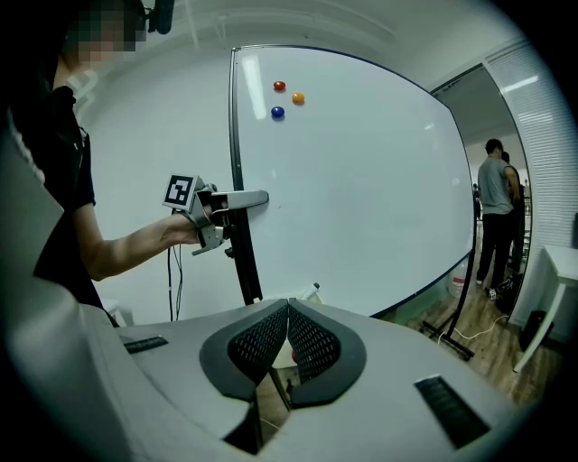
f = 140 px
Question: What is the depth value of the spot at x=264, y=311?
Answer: Approx. 3.4 inches.

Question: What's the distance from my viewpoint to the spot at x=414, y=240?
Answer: Approx. 12.6 inches.

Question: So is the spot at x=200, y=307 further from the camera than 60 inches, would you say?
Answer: No.

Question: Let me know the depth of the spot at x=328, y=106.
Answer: Approx. 10.6 inches.

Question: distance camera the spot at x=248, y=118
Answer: Approx. 9.8 inches.

